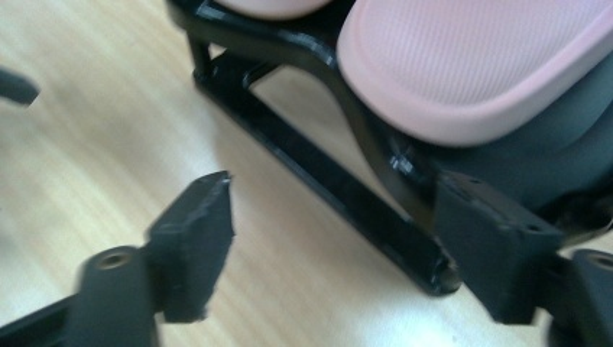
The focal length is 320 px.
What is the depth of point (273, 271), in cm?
20.8
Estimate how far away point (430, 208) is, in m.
0.127
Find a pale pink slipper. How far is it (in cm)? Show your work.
Location: (456, 67)
Endpoints: (343, 73), (586, 73)
Apparent size = 586 - 343 = 243 px
True size ≈ 9.3 cm
Distance = focal length × true size / apparent size = 320 × 9.3 / 243 = 12.2 cm
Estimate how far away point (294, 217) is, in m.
0.228
